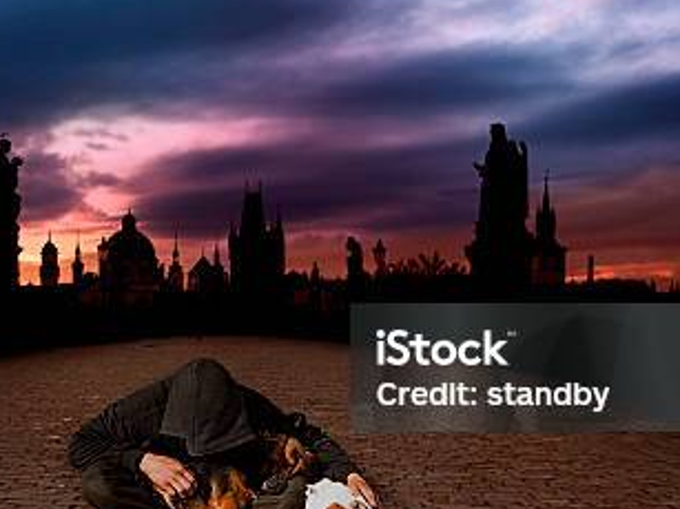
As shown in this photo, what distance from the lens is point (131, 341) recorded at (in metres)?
36.0

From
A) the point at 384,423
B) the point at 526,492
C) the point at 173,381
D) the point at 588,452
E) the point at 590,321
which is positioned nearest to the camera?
the point at 173,381

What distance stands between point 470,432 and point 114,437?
732 cm

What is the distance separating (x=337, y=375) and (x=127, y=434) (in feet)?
49.1

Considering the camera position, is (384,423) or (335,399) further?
(335,399)

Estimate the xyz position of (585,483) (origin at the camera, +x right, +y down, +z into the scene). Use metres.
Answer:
(2.15, 2.03, 9.52)

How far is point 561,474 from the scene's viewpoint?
9.99 m

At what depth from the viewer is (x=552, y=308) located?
669 inches

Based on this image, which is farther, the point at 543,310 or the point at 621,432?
the point at 543,310

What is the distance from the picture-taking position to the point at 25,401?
50.0 feet

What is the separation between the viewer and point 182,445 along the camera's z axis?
6.29 metres

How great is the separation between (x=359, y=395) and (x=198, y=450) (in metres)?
11.6

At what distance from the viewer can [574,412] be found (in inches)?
605

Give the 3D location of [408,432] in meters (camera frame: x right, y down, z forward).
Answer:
(0.82, 2.18, 12.91)

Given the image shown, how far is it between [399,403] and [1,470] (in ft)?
25.2

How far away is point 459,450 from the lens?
37.5ft

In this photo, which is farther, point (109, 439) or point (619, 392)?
point (619, 392)

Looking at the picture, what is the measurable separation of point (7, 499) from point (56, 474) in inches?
44.2

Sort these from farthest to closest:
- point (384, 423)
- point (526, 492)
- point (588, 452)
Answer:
point (384, 423)
point (588, 452)
point (526, 492)

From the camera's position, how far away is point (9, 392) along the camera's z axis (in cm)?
1657

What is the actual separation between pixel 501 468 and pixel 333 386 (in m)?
8.65

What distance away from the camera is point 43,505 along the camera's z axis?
7807 millimetres

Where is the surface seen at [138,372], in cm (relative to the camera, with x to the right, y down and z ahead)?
(-417, 246, 2116)
